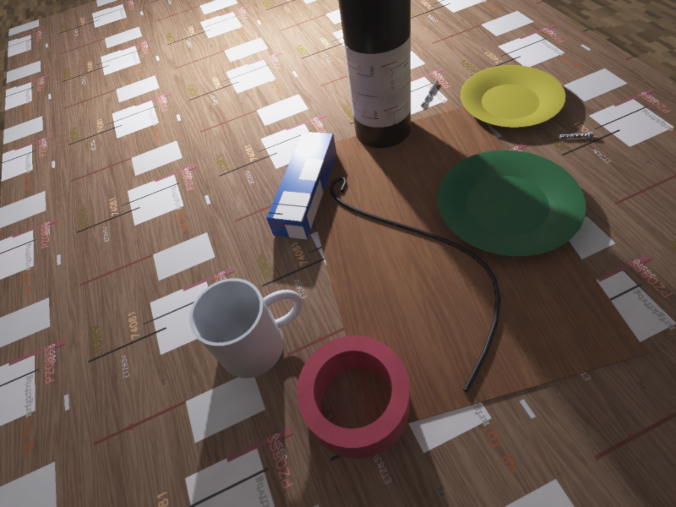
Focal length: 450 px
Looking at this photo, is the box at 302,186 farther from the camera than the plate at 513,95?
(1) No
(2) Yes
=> 1
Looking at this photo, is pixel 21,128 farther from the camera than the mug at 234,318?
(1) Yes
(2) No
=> 1
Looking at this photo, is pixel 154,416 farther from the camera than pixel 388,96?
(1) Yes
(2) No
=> 2
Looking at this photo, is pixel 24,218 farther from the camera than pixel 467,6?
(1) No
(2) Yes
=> 1
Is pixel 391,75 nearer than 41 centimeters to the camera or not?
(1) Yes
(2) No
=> 2
